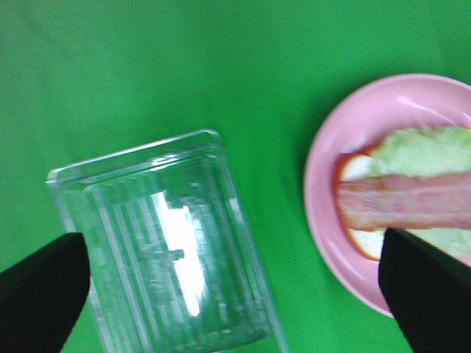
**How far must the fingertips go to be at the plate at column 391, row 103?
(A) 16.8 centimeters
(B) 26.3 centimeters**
B

